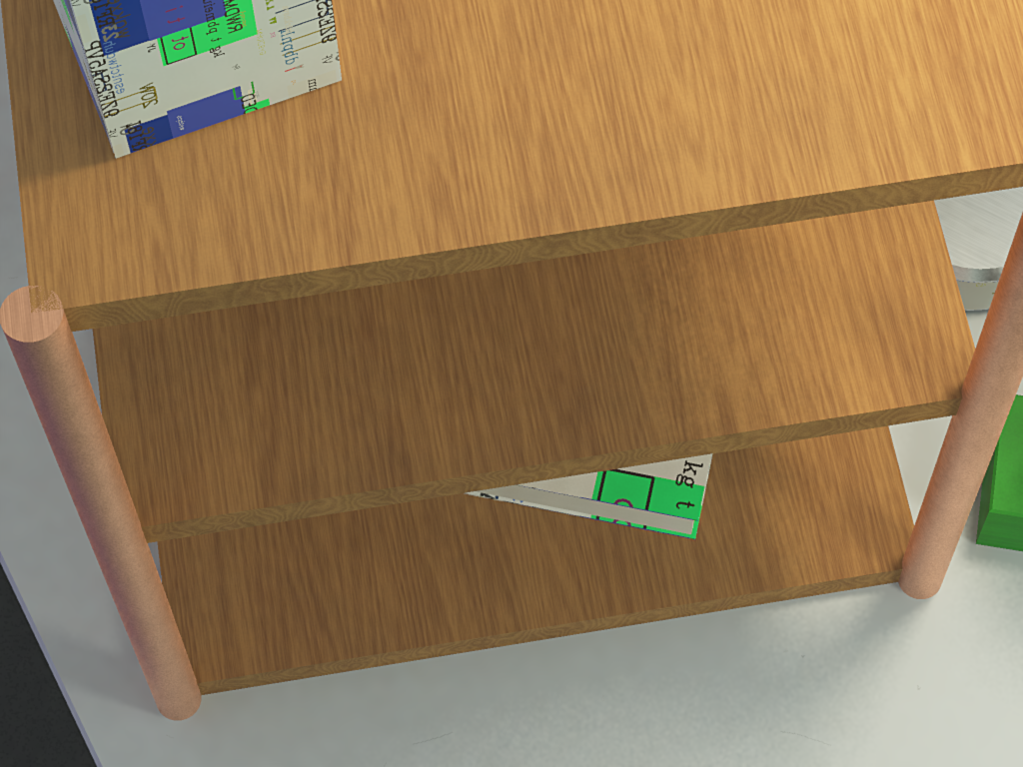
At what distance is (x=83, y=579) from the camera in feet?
3.539

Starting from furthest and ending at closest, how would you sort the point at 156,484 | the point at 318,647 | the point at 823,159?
1. the point at 318,647
2. the point at 156,484
3. the point at 823,159

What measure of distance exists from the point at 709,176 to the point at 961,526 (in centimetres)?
29.4

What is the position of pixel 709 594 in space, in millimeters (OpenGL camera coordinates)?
(82, -87, -1058)

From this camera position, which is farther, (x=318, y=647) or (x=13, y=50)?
(x=318, y=647)

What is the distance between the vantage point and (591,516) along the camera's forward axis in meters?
1.072

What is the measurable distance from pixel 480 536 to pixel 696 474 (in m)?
0.094

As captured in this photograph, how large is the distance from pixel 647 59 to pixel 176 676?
357 mm

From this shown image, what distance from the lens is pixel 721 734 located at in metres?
1.047

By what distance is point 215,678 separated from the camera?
104.3cm

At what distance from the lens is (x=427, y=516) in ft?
3.524

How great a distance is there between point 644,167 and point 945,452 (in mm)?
242

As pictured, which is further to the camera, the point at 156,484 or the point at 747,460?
the point at 747,460

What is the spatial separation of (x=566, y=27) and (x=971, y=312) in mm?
398

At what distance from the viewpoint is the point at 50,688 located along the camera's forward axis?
1712 mm

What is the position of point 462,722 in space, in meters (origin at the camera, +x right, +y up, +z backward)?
(-0.020, -0.139, -1.050)

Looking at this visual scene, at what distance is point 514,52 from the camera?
0.784m

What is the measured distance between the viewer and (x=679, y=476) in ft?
3.472

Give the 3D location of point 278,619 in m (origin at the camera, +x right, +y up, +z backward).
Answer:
(-0.096, -0.097, -1.054)

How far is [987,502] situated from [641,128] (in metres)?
0.353

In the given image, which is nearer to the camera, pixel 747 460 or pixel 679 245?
pixel 679 245

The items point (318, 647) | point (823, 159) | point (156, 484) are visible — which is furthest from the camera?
point (318, 647)

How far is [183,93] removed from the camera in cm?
75.2
